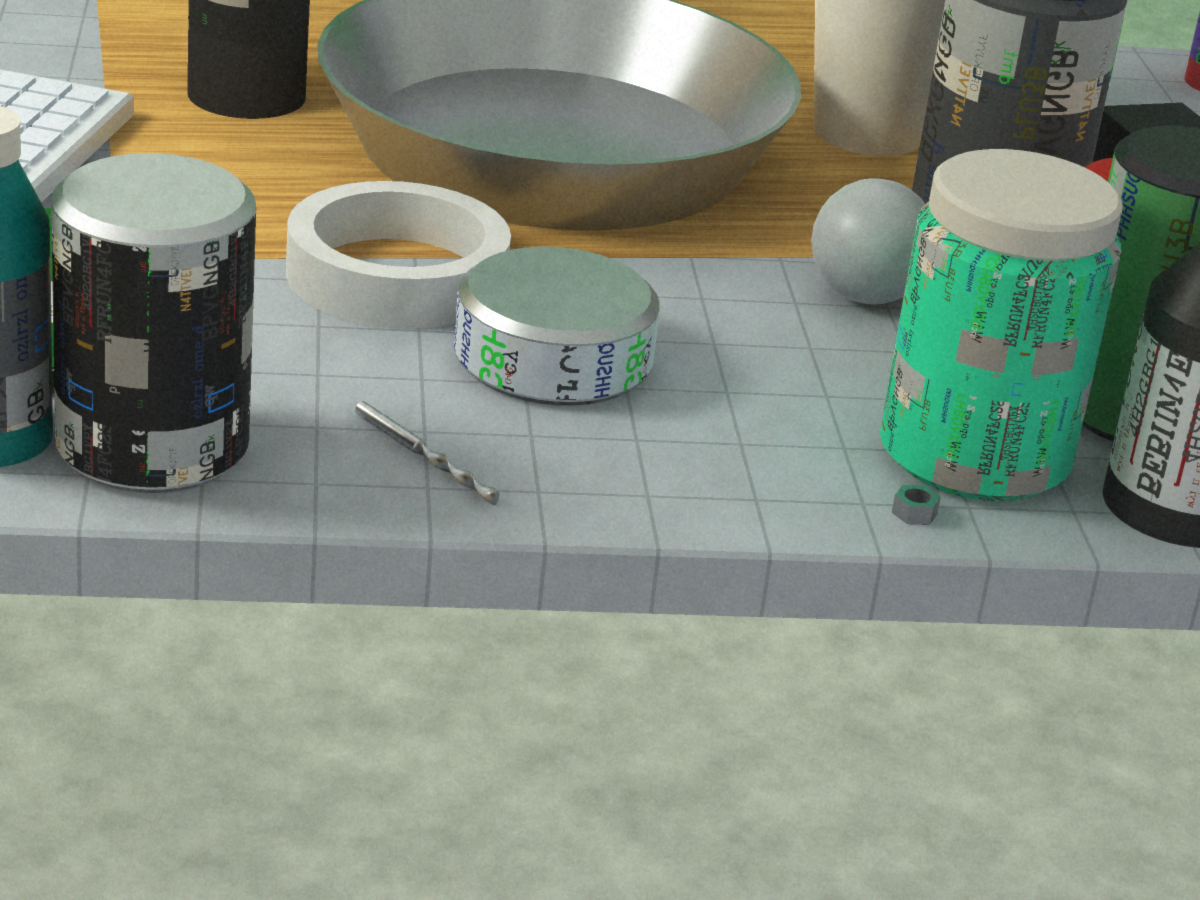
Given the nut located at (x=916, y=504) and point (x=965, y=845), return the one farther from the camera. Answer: Point (x=965, y=845).
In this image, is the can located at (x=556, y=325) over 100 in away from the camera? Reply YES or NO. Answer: NO.
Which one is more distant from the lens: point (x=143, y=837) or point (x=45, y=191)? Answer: Point (x=143, y=837).
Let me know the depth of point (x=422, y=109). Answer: 50.0 in.
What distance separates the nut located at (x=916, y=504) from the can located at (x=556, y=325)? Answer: 6.5 in.
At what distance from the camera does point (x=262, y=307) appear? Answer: 42.4 in.
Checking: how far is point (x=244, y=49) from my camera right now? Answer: 48.4 in.
